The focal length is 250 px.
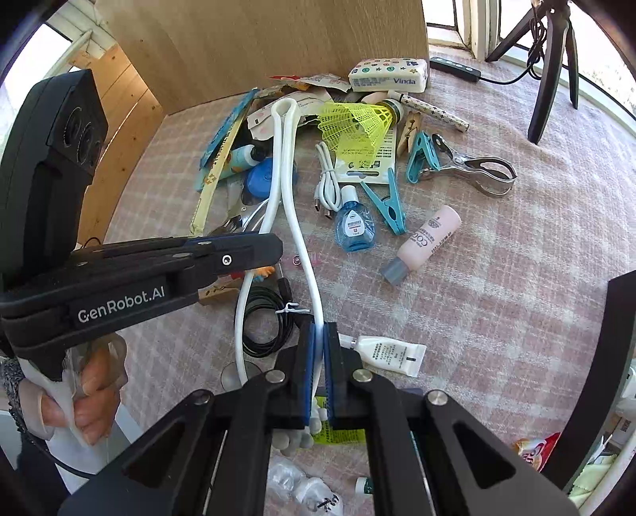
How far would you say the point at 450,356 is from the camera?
0.148 meters

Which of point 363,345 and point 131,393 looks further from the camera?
point 131,393

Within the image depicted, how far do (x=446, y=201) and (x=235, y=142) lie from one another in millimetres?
229

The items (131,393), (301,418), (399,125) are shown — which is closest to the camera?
(301,418)

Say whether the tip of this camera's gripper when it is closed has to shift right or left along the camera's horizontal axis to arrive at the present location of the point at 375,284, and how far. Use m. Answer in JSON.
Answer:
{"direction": "right", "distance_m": 0.041}

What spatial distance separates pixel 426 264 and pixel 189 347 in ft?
0.801

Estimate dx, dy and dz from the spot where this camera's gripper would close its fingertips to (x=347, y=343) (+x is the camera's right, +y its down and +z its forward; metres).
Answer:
(0.019, 0.019, 0.035)

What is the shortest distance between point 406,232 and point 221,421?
6.82 inches

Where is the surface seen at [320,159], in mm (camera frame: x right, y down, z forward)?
(1, -96, 211)

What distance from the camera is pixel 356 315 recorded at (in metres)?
0.180

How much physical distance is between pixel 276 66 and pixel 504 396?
17.24 inches

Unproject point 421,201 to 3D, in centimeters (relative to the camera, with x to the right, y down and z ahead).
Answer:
(8.4, -5.2, 18.3)

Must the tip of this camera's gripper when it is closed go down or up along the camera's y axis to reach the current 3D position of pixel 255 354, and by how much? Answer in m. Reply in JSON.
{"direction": "down", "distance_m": 0.039}

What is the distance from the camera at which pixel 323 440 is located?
0.495 feet

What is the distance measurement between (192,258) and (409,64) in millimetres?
250

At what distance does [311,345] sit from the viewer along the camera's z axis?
10.1 cm

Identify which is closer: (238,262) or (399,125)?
(238,262)

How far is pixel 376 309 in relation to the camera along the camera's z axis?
17.6 centimetres

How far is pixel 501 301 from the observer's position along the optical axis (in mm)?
143

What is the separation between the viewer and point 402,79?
0.172m

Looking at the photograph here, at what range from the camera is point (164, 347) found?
0.242 meters

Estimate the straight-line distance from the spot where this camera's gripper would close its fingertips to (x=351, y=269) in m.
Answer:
0.073

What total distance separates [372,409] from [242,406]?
0.040 meters

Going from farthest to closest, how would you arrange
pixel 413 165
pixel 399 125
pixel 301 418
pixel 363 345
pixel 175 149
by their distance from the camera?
pixel 175 149 → pixel 399 125 → pixel 413 165 → pixel 363 345 → pixel 301 418

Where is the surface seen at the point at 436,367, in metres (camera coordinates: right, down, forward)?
(0.084, 0.074, 0.150)

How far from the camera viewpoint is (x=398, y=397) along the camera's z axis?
0.223 feet

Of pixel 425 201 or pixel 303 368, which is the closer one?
pixel 303 368
